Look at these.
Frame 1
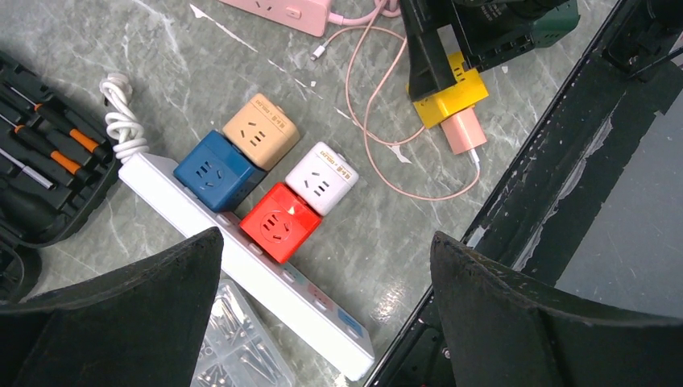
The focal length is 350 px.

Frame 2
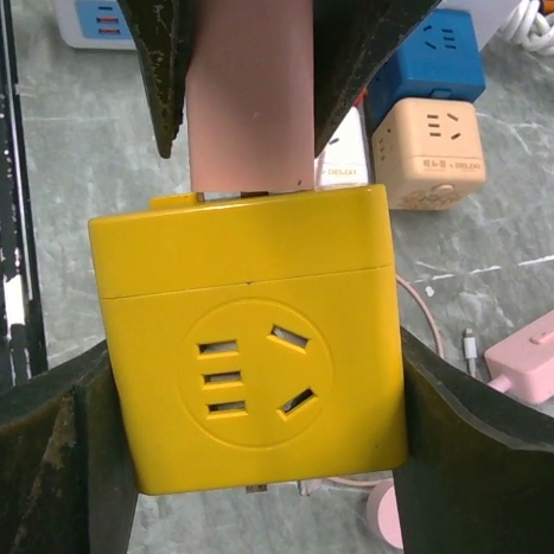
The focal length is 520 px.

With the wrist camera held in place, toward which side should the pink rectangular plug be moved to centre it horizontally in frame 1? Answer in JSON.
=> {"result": "left"}
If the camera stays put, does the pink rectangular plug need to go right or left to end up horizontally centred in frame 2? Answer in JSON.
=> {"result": "left"}
